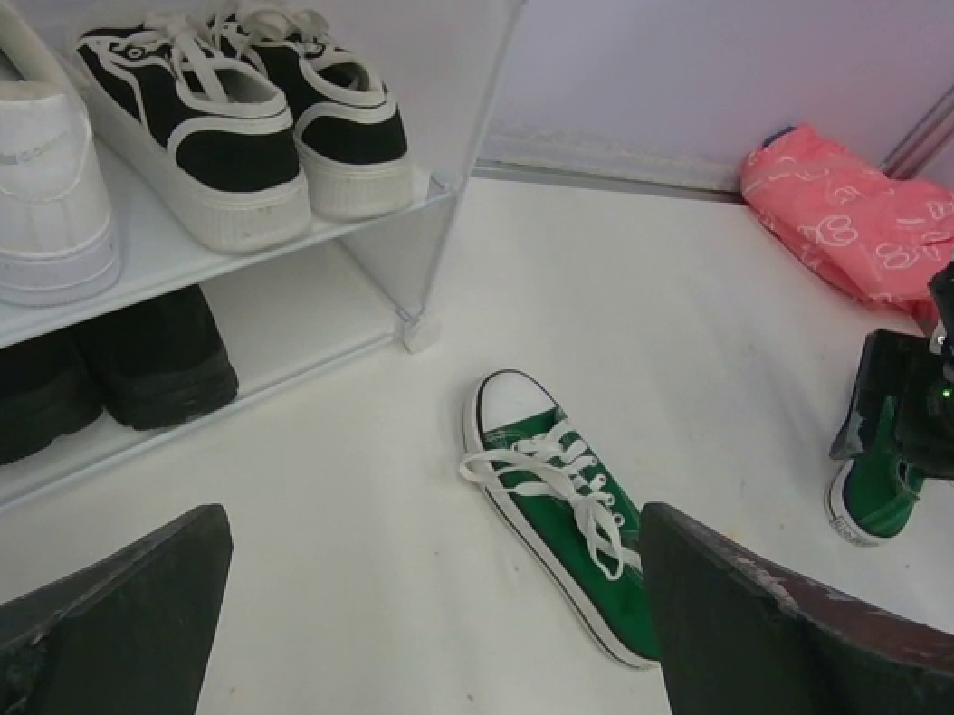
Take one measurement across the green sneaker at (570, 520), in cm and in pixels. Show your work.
True size ≈ 8.0 cm
Opposite edges: (533, 551), (616, 484)
Size in the image = sqrt((616 - 533)^2 + (551 - 484)^2) = 107 px
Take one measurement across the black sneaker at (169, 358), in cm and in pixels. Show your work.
True size ≈ 8.3 cm
Opposite edges: (100, 386), (220, 338)
Size in the image = sqrt((220 - 100)^2 + (386 - 338)^2) = 129 px
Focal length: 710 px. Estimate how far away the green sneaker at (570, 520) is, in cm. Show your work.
Depth = focal length * true size / size in the image = 710 * 8.0 / 107 = 53.1 cm
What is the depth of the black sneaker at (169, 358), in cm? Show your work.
Depth = focal length * true size / size in the image = 710 * 8.3 / 129 = 45.7 cm
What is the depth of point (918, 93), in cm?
85.0
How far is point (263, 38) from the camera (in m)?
0.449
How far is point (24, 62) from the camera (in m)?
0.348
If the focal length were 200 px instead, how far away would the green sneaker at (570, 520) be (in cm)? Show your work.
Depth = focal length * true size / size in the image = 200 * 8.0 / 107 = 15.0 cm
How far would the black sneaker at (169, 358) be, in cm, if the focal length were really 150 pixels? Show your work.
Depth = focal length * true size / size in the image = 150 * 8.3 / 129 = 9.7 cm
